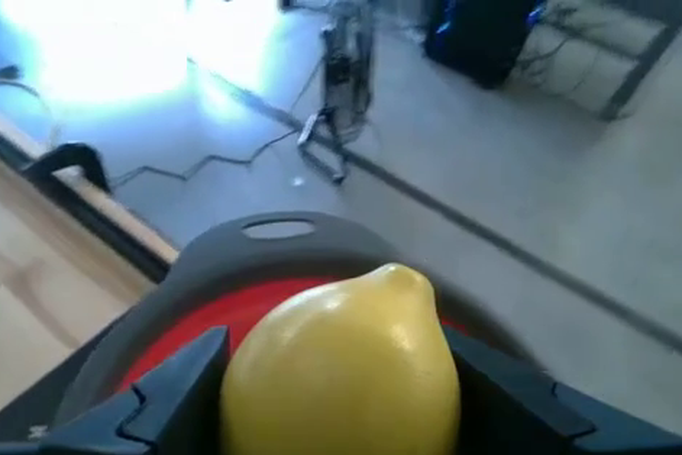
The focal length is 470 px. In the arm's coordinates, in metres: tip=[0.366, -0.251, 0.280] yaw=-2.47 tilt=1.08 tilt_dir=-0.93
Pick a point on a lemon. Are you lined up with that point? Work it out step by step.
Lemon: pixel (316, 422)
Going straight down, the gripper lands at: (334, 340)
Error right in the picture ≈ -0.007 m
Error up in the picture ≈ -0.028 m
Picture right, in the arm's axes = (cos(yaw), sin(yaw)) = (cos(-2.47), sin(-2.47)) = (-0.783, -0.622)
Picture up, in the arm's axes = (-sin(yaw), cos(yaw)) = (0.622, -0.783)
Move = error right × picture right + error up × picture up = -0.007 × (-0.783, -0.622) + (-0.028) × (0.622, -0.783) = (-0.012, 0.026) m
New position = tip + move = (0.366, -0.251) + (-0.012, 0.026) = (0.354, -0.225) m
Distance to move = √((-0.012)² + 0.026²) = 0.029 m
Lined up (within 0.02 m)? 0.029 ≥ 0.02, so no
